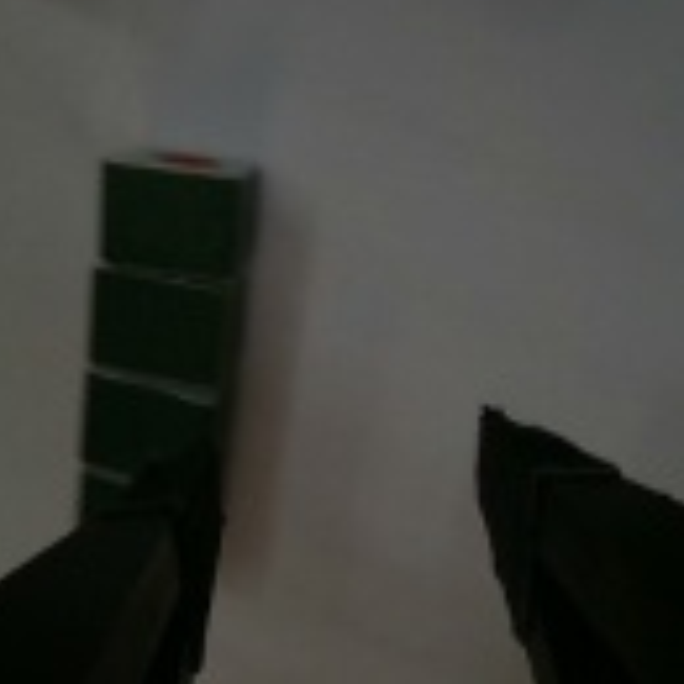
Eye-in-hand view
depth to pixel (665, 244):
10.4 in
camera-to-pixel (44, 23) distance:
10.9 in
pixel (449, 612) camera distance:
11.4 in
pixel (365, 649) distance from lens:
11.6 in
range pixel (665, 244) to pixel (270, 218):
5.0 in
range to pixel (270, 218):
11.1 in
